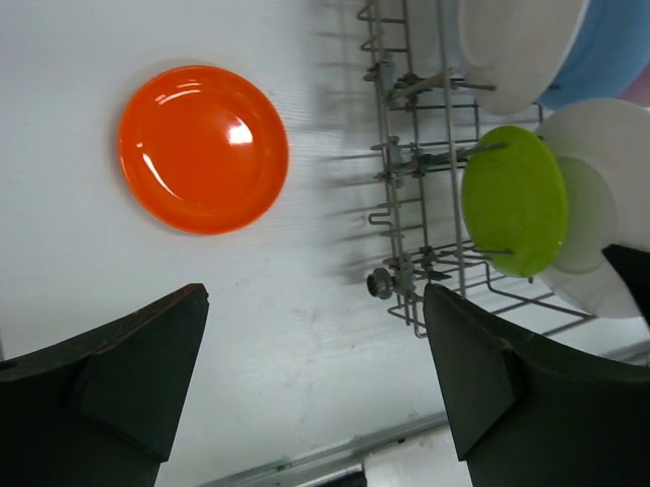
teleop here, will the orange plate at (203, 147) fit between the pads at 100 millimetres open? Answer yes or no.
no
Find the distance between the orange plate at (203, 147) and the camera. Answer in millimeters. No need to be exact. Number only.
365
